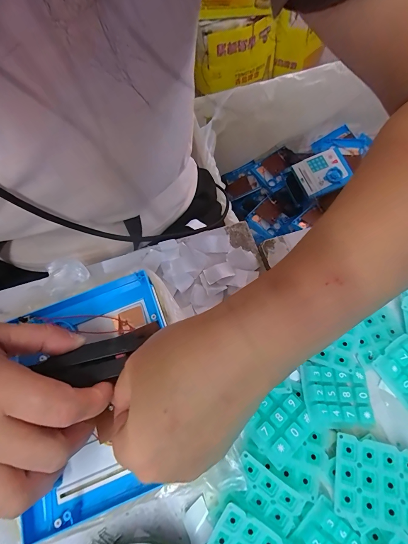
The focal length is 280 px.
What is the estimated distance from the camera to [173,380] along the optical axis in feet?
0.425

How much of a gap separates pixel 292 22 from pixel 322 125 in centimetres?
47.1

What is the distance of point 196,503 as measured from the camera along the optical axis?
21.9 cm

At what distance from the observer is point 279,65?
1.205 metres

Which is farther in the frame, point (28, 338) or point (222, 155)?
point (222, 155)

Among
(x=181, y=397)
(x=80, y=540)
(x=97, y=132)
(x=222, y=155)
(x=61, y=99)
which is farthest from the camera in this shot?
(x=222, y=155)

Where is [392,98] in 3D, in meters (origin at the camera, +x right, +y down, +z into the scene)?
(0.128, -0.118, 0.189)

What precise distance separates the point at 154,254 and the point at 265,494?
23.1cm

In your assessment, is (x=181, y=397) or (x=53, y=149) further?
(x=53, y=149)

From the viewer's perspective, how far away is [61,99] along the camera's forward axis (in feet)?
0.547

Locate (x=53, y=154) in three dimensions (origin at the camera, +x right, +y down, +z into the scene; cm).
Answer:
(-10.6, -8.3, 19.6)

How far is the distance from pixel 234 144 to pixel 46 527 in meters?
0.889

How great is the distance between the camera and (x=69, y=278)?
26.7cm

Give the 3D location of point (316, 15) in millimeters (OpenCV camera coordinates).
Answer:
(71, -162, 176)

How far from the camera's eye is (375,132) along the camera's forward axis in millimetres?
1004

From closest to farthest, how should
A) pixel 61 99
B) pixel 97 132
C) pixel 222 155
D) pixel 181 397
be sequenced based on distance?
pixel 181 397, pixel 61 99, pixel 97 132, pixel 222 155

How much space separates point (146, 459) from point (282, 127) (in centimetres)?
88.2

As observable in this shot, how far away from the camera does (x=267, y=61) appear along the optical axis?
1.086 metres

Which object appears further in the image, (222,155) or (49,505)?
(222,155)

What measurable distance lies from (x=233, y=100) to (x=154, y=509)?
89.5 cm

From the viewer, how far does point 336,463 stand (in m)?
0.203

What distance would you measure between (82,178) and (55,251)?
151 mm

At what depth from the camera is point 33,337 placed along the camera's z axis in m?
0.182
